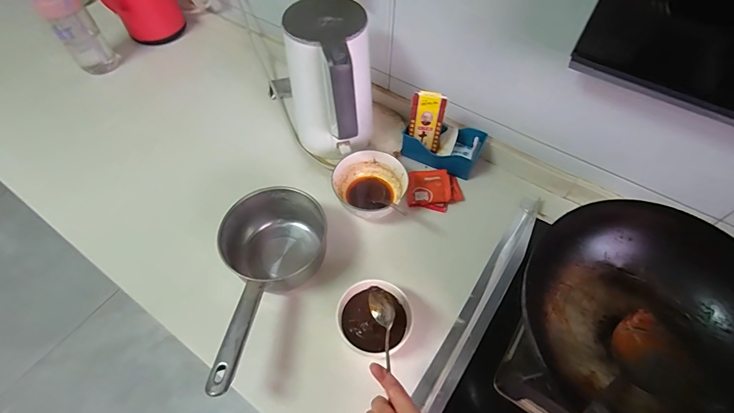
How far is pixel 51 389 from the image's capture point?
1089 millimetres

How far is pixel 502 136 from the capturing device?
682 mm

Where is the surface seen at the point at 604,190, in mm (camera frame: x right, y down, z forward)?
(400, -27, 628)

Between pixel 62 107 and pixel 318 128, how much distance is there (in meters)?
0.680

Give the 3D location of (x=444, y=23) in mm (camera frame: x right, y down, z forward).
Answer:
(130, -307, 623)

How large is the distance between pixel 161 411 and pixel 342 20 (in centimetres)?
119.0

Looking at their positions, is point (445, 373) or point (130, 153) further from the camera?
point (130, 153)

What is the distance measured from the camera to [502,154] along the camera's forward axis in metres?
0.693

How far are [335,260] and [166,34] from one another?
73.6 centimetres

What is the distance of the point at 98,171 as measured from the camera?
0.961 meters

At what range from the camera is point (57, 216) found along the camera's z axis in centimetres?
92.5

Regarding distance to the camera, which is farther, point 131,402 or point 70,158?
point 131,402

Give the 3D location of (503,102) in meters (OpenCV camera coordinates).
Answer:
(0.242, -0.184, 0.659)

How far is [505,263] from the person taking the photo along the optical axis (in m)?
0.592

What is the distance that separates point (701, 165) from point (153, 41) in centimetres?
110.1

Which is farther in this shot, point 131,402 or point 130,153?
point 131,402

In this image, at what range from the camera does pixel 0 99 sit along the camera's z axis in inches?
32.55

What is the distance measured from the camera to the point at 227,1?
85.7 centimetres

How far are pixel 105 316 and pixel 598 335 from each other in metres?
1.397

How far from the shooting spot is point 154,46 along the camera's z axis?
35.13 inches

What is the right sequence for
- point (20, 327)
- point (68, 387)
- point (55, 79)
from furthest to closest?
1. point (20, 327)
2. point (68, 387)
3. point (55, 79)

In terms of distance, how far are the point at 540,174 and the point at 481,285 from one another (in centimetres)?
24.4

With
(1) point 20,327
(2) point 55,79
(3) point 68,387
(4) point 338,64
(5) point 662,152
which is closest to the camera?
(4) point 338,64
